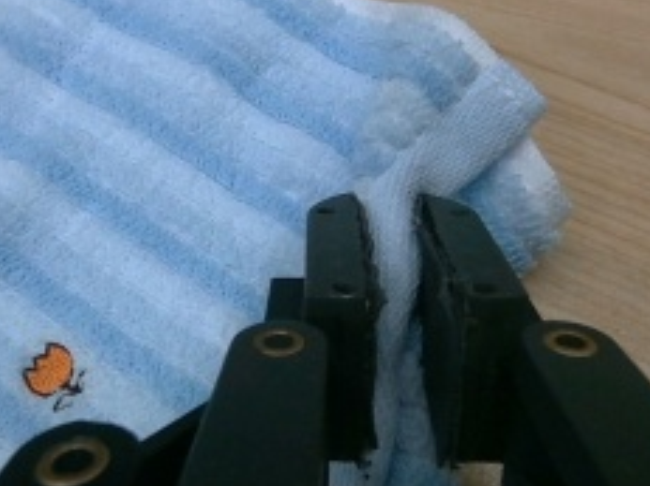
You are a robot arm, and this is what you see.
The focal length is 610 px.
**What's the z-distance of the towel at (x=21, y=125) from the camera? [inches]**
Approximately 4.9 inches

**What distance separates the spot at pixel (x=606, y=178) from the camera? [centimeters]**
Approximately 12.1 centimeters

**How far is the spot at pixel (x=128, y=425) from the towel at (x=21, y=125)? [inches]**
Approximately 2.8 inches

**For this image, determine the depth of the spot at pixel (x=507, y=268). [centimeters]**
Approximately 7.6 centimeters

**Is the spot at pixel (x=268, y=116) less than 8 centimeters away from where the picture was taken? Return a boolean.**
False

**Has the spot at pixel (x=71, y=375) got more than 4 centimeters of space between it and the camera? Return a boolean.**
True

